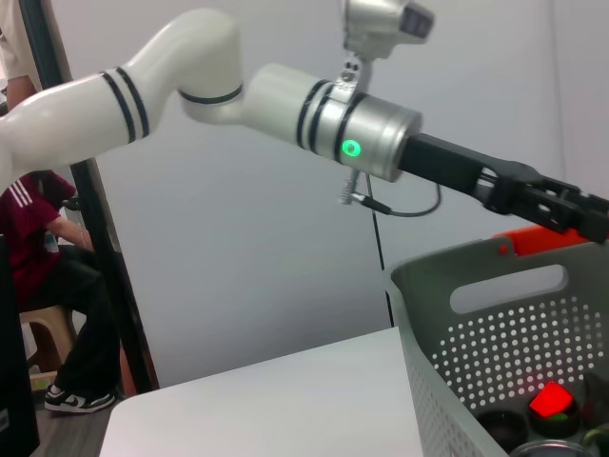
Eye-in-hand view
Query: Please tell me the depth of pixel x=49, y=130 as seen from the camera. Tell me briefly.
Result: Depth: 17.6 in.
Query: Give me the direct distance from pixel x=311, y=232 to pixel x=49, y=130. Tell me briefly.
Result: Roughly 18.7 in.
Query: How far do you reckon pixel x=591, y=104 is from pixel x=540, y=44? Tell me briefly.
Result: Around 4.4 in, point to point.
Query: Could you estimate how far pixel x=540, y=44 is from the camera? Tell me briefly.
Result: 31.5 in.
